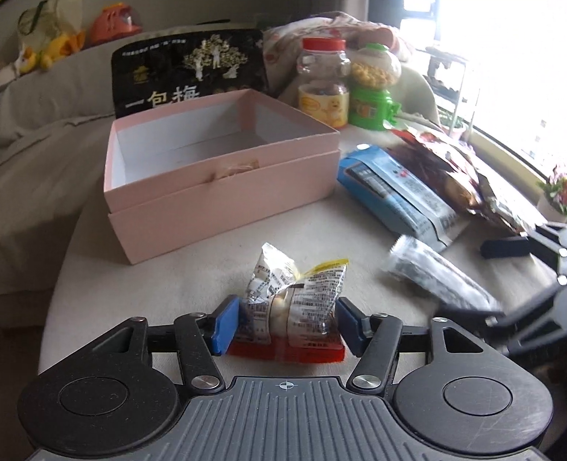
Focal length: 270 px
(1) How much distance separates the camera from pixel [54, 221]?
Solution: It's roughly 38.2 cm from the lens.
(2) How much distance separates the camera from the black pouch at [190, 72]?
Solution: It's roughly 33.6 cm from the lens.
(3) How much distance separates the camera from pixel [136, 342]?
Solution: It's roughly 7.4 cm from the lens.
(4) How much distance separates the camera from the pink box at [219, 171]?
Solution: It's roughly 18.9 cm from the lens.
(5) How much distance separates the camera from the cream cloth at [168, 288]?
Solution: It's roughly 18.0 cm from the lens.
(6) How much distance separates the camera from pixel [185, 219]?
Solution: It's roughly 19.9 cm from the lens.
